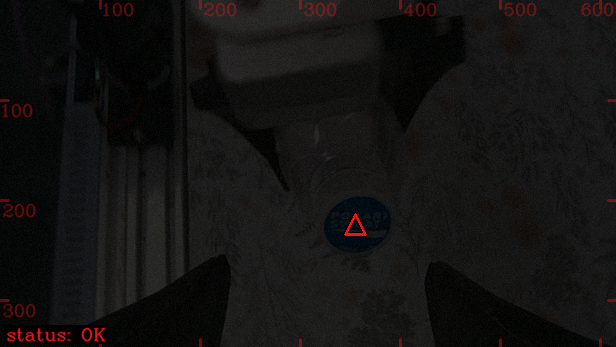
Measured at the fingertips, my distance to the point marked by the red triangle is 2.0 cm.
